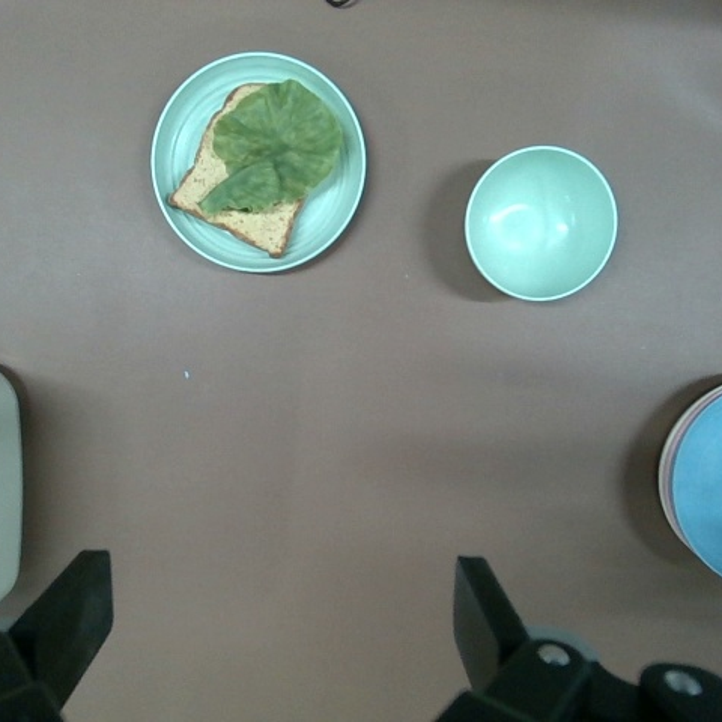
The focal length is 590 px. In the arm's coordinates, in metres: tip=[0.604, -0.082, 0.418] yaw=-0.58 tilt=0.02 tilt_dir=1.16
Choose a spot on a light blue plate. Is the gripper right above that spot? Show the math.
Light blue plate: at (324, 218)
Spot straight below the gripper: (312, 402)
Offset right in the picture ≈ 0.015 m
Offset up in the picture ≈ 0.178 m
Picture right, in the arm's axes = (cos(yaw), sin(yaw)) = (cos(-0.58), sin(-0.58)) = (0.836, -0.548)
Picture up, in the arm's axes = (-sin(yaw), cos(yaw)) = (0.548, 0.836)
Move = offset right × picture right + offset up × picture up = 0.015 × (0.836, -0.548) + 0.178 × (0.548, 0.836) = (0.110, 0.141) m
Target = tip + move = (0.604, -0.082) + (0.110, 0.141) = (0.714, 0.059) m
Length of the move = √(0.110² + 0.141²) = 0.179 m
Lined up (within 0.02 m)? 0.179 ≥ 0.02, so no
